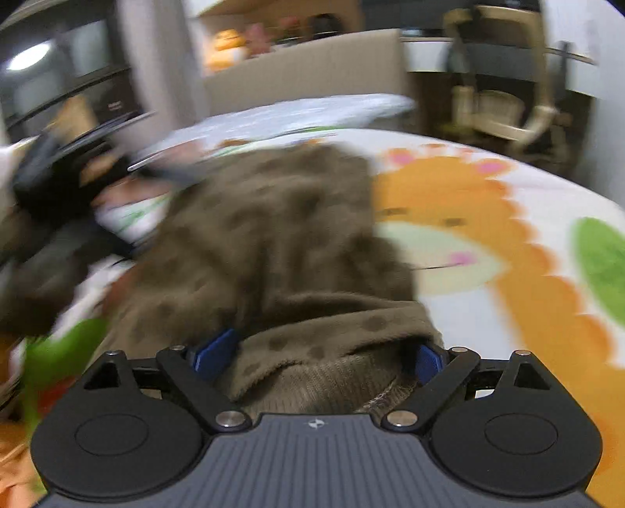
Prompt: Which one's further back, the point at column 323, row 69 or the cartoon-print sheet @ column 488, row 242?
Response: Given the point at column 323, row 69 and the cartoon-print sheet @ column 488, row 242, the farther one from the lens is the point at column 323, row 69.

Prompt: Find the distance between the point at column 318, row 93 and the camera.
Response: The camera is separated from the point at column 318, row 93 by 53.2 inches.

Prompt: Camera distance of the point at column 114, row 74?
Response: Seen from the camera, the point at column 114, row 74 lies at a depth of 69.7 inches.

